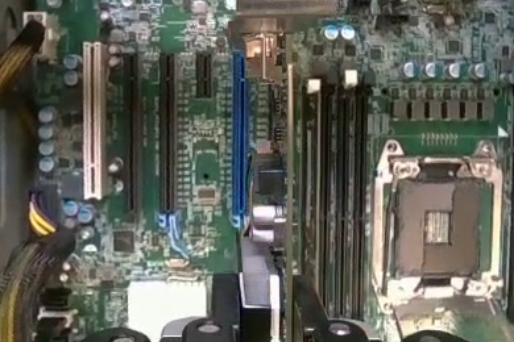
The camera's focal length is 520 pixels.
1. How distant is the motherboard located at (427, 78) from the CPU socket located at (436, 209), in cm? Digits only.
7.6
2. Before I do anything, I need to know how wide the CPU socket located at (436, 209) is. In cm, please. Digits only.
7.6
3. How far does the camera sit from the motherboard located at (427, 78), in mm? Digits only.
298
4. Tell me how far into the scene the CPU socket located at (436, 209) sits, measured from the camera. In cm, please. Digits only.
29.8
